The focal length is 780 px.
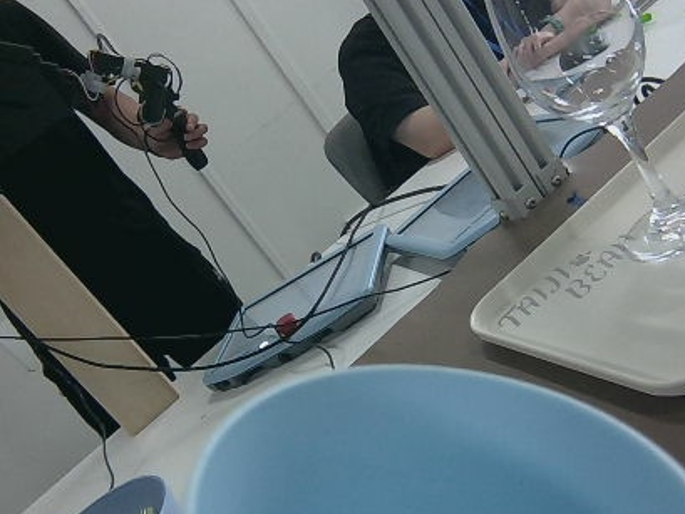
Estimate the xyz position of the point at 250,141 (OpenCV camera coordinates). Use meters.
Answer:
(-0.297, -0.373, 2.521)

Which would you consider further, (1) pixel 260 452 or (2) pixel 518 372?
(2) pixel 518 372

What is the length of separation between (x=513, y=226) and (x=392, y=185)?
0.927 metres

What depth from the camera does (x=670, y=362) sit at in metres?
0.399

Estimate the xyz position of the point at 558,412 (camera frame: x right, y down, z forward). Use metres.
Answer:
(0.049, 0.035, 0.174)

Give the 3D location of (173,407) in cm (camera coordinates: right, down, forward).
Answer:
(-25.0, 22.3, 115.1)

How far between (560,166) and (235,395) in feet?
1.840

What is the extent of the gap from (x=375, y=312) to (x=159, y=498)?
36.3cm

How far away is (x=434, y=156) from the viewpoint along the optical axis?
4.574 ft

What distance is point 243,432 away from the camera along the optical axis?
0.168 m

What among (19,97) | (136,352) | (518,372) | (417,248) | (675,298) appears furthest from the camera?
(136,352)

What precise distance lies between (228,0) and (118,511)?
6.622 feet

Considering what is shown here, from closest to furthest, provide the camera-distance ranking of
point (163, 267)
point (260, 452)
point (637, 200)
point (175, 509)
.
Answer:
point (260, 452), point (637, 200), point (175, 509), point (163, 267)

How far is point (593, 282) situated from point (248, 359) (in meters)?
0.614

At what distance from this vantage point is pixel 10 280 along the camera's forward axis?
3.594ft

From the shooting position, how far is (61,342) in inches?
44.18

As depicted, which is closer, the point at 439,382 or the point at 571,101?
the point at 439,382

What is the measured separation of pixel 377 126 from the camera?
1467 millimetres

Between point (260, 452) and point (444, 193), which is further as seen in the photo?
point (444, 193)

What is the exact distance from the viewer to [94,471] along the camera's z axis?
1.138 m

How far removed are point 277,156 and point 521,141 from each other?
6.400ft

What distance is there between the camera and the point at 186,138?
135.1 cm

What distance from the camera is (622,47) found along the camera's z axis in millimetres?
447
